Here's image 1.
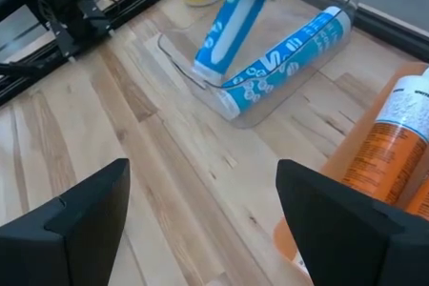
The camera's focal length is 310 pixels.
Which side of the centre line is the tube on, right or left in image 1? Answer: right
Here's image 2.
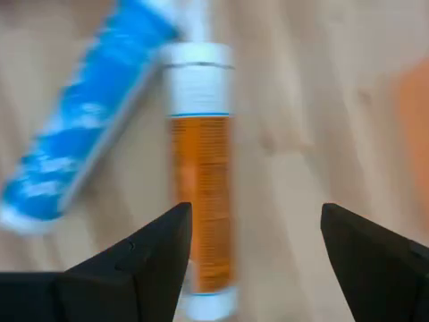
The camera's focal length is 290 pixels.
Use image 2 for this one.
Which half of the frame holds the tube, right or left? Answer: left
